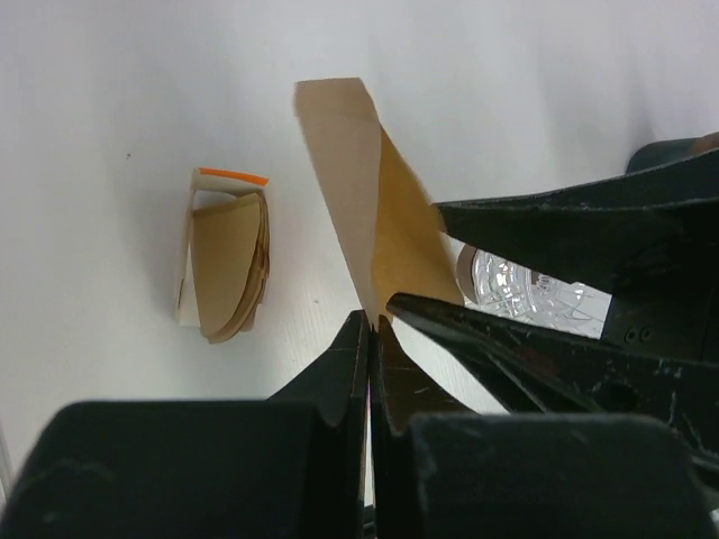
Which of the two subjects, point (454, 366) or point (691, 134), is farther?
point (691, 134)

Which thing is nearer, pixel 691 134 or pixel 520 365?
pixel 520 365

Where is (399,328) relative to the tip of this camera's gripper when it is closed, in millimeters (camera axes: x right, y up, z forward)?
(34, -41, 306)

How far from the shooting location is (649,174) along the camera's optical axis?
0.401 ft

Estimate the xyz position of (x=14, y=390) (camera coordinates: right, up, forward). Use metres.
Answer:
(-0.310, -0.106, 0.383)

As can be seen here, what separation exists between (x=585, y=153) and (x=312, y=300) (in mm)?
354

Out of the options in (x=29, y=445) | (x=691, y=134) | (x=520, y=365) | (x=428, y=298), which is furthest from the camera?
(x=691, y=134)

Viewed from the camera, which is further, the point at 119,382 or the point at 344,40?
the point at 344,40

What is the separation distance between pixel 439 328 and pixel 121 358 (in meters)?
0.37

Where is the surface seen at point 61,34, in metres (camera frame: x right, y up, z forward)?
(-0.273, 0.212, 0.390)

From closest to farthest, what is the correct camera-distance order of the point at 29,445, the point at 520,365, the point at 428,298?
the point at 520,365, the point at 428,298, the point at 29,445

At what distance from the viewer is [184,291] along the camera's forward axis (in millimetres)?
413

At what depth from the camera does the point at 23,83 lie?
1.261ft

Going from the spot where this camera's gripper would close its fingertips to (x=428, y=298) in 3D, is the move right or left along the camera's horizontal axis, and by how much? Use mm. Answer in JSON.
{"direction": "right", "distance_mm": 20}

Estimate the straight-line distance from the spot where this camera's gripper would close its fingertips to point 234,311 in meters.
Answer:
0.25

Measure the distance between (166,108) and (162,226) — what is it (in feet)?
0.36

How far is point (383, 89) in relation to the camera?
452mm

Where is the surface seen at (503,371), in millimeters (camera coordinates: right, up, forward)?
(42, -30, 132)

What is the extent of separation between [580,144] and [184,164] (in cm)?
42.9

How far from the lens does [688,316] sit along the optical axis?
5.10 inches

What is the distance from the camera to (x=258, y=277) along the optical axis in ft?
1.16

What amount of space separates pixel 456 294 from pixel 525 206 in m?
0.04

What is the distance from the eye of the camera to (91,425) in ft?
0.11

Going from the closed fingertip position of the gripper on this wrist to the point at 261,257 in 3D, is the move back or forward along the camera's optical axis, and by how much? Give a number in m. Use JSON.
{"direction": "forward", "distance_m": 0.197}

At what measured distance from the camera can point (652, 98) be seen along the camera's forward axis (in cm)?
52.1

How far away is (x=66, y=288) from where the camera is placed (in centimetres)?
39.2

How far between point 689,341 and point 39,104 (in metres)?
0.49
